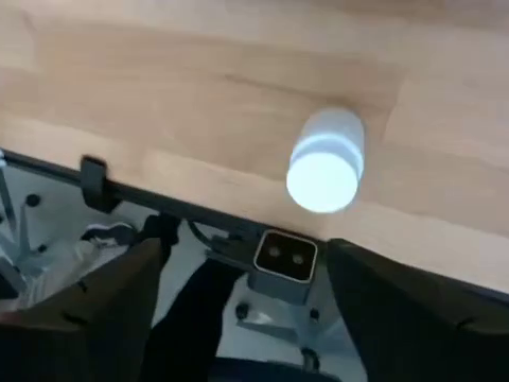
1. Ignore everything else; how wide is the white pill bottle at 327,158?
I'd put it at 3.7 cm.
